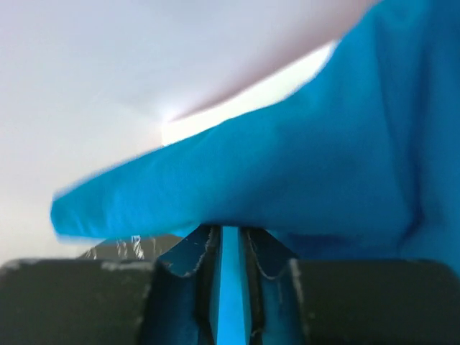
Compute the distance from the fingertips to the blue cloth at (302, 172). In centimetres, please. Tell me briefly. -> My estimate: 5.1 centimetres.
